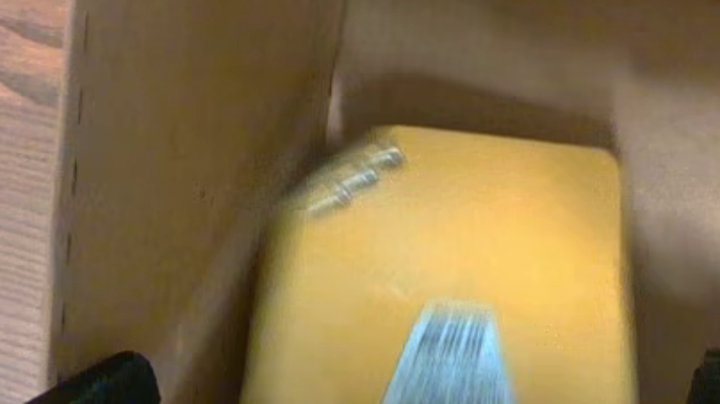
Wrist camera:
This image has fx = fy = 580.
In camera coordinates, point [186, 52] has a depth of 10.2cm.
The z-distance from the camera to point [667, 70] is 15.0cm.
The straight-line distance between point [667, 70] and point [539, 378] is 9.3cm.
